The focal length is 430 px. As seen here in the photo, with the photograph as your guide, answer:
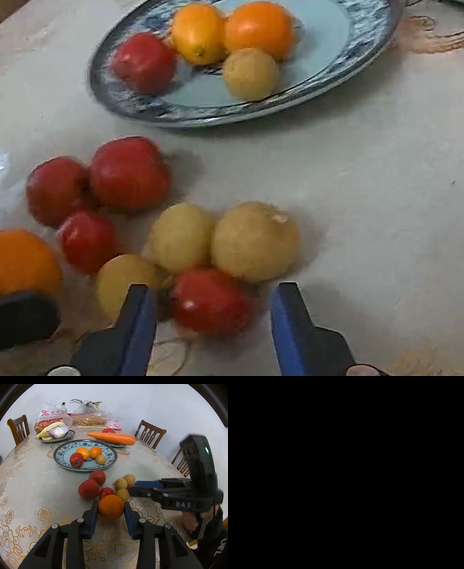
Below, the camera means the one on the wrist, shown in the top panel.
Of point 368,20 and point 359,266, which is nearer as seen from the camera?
point 359,266

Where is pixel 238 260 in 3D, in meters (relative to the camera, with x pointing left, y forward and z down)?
(-0.002, 0.125, 0.021)

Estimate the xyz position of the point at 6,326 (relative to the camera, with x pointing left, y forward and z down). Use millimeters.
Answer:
(68, 113, 43)

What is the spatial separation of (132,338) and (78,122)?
17.2 cm

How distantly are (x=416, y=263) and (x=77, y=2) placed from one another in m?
0.40

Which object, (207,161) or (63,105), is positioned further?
(63,105)

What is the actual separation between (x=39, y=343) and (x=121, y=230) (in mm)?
57

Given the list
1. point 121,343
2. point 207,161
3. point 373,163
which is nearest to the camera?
point 121,343

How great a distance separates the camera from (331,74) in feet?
0.60

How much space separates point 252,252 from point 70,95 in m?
0.19

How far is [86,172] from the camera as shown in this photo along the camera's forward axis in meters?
0.16

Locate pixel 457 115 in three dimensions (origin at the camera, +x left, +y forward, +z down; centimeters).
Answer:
(-9.6, 16.3, -3.1)

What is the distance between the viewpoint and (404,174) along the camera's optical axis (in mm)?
152

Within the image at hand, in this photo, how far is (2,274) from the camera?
12.2 centimetres

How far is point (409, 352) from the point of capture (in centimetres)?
11.1

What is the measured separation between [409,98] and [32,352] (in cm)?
18.8

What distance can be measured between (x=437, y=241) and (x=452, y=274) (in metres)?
0.01

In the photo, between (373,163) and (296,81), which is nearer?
(373,163)

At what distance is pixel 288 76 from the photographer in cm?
19.7

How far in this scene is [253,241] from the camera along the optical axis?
0.12m

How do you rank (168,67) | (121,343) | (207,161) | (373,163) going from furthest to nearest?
1. (168,67)
2. (207,161)
3. (373,163)
4. (121,343)

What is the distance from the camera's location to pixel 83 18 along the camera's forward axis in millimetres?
348

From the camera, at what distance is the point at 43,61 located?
31.3cm
